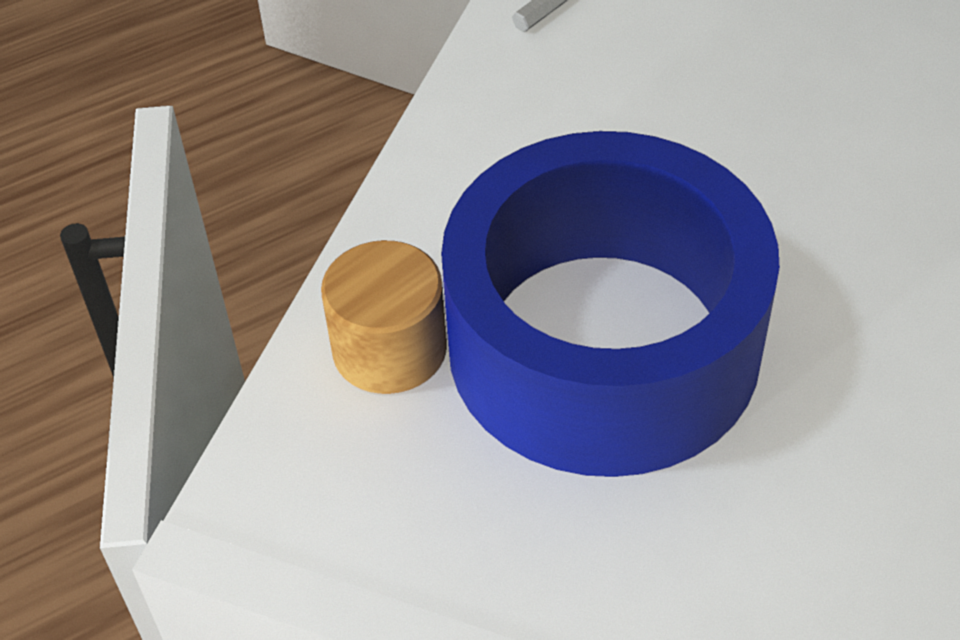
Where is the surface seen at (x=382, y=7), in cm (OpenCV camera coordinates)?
(-5.3, -17.1, 80.9)

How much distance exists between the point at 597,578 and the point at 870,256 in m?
0.158

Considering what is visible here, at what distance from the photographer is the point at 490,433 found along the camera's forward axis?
18.37 inches

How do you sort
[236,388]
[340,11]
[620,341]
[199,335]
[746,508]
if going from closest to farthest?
[746,508] → [620,341] → [199,335] → [236,388] → [340,11]

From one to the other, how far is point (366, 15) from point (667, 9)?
0.270 metres

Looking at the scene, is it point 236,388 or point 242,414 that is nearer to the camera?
point 242,414

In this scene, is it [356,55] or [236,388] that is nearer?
[236,388]

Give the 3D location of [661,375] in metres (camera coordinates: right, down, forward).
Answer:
(0.052, 0.016, 0.420)

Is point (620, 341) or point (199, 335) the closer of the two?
point (620, 341)

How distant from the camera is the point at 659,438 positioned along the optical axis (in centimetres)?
44.3

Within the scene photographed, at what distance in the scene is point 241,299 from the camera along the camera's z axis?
2.501ft

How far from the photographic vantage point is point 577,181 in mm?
480

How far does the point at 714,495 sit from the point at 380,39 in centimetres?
45.1

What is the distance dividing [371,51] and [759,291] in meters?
0.451

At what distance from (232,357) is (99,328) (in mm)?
74

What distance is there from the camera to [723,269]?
469 mm

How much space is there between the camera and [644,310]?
1.629ft

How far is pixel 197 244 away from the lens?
23.55 inches

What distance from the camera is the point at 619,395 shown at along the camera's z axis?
1.384 feet

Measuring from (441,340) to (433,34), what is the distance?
1.208ft

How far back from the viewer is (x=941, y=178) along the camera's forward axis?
530 millimetres

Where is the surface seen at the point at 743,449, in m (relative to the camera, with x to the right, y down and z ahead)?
(0.082, 0.040, 0.461)

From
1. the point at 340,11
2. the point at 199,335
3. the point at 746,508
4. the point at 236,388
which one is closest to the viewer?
the point at 746,508
